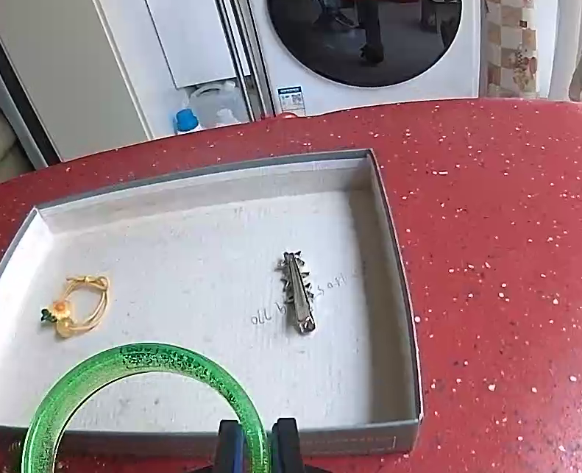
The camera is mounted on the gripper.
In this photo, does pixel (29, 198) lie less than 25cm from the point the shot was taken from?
No.

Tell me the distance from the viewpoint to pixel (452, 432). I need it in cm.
20cm.

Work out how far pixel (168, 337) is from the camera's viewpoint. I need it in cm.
27cm.

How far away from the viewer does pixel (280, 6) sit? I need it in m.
1.07m.

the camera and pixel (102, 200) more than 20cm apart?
Yes.

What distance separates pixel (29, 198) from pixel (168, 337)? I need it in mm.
307mm.

